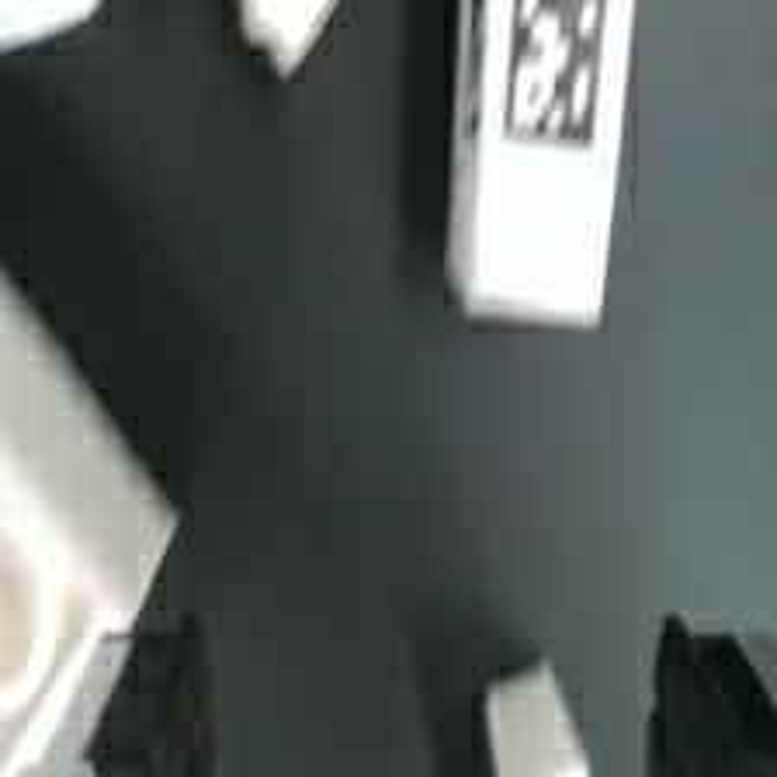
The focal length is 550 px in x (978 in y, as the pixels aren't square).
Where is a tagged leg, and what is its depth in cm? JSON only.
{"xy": [546, 157], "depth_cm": 11.6}
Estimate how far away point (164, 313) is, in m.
0.140
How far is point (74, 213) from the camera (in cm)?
13.4
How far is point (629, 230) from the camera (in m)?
0.144
